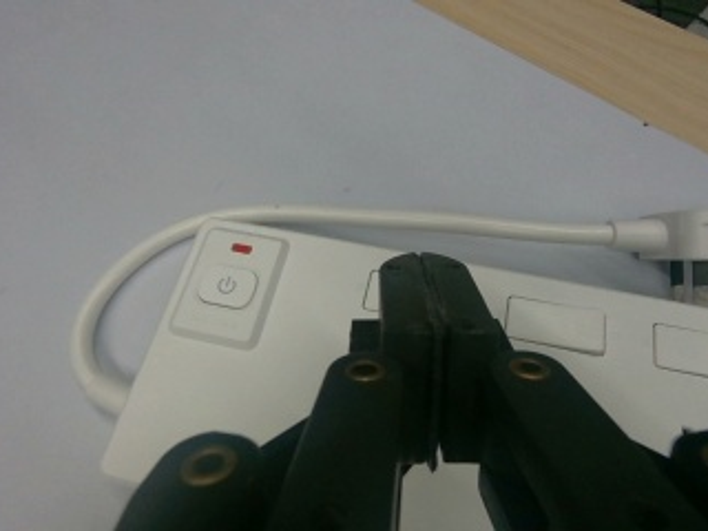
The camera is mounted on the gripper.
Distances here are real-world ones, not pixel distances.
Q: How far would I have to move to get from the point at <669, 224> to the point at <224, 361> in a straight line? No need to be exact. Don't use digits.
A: Fifteen centimetres
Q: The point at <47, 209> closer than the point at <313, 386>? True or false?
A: False
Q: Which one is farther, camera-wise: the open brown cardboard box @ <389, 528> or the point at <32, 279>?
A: Open brown cardboard box not found
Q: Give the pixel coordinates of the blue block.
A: Not in view
